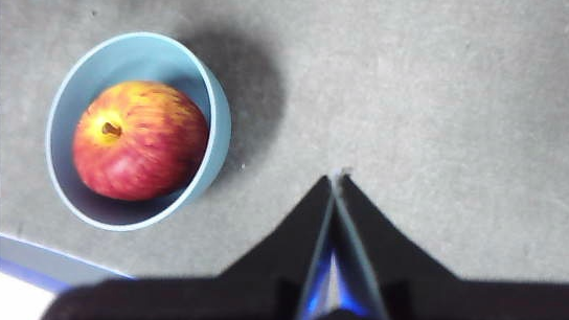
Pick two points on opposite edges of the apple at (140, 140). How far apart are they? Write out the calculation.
Physical size: about 7.3 cm
Opposite edges: (140, 81), (140, 200)
Size in the image = 200 - 81 = 119 px
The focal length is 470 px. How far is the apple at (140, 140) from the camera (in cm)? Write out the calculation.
Distance = focal length * physical size / size in the image = 470 * 7.3 / 119 = 28.8 cm
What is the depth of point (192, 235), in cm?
32.8
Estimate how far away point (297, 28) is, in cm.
33.6
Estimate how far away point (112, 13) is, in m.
0.384
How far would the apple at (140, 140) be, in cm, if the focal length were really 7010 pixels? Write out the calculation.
Distance = focal length * physical size / size in the image = 7010 * 7.3 / 119 = 430.0 cm
